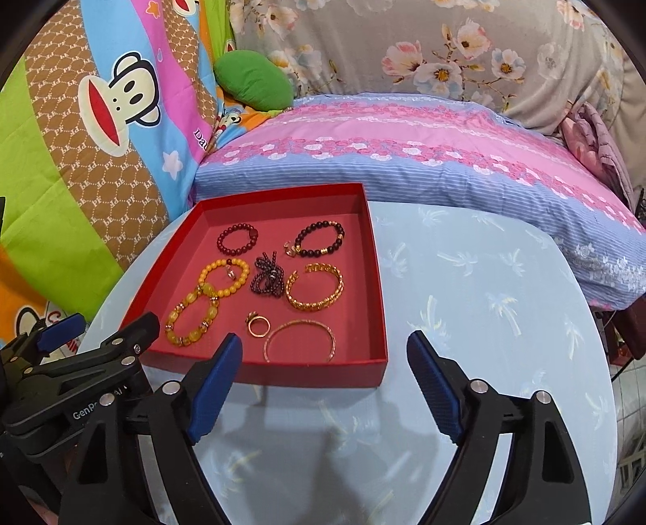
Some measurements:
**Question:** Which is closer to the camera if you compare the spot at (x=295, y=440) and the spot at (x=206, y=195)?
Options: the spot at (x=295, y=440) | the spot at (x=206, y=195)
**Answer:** the spot at (x=295, y=440)

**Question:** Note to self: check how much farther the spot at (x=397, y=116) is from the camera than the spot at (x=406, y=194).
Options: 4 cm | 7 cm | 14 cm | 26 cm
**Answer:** 26 cm

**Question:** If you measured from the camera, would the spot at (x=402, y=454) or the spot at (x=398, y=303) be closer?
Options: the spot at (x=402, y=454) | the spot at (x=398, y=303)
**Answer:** the spot at (x=402, y=454)

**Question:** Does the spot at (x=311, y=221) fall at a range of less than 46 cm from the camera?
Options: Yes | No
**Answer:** Yes

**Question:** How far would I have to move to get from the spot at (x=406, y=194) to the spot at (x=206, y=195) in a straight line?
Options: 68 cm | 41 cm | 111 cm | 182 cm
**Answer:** 41 cm

